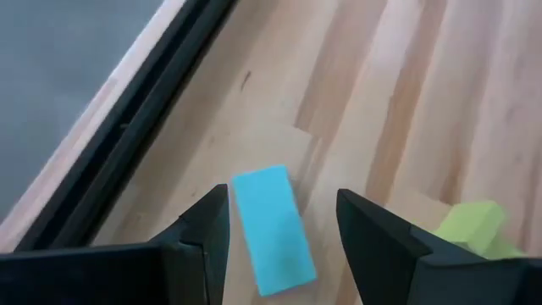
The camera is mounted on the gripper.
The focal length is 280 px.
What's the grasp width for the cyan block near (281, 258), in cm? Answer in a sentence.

For the cyan block near (281, 258), the width is 2.9 cm.

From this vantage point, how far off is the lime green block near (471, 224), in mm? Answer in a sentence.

Seen from the camera, the lime green block near (471, 224) lies at a depth of 138 mm.

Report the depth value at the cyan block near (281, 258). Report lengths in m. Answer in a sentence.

From the viewpoint of this photo, the cyan block near (281, 258) is 0.135 m away.

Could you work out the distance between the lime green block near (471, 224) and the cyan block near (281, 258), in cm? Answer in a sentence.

Between the lime green block near (471, 224) and the cyan block near (281, 258), the distance is 9.8 cm.

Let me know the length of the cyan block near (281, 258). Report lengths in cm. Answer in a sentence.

A ruler laid along the cyan block near (281, 258) would read about 6.0 cm.

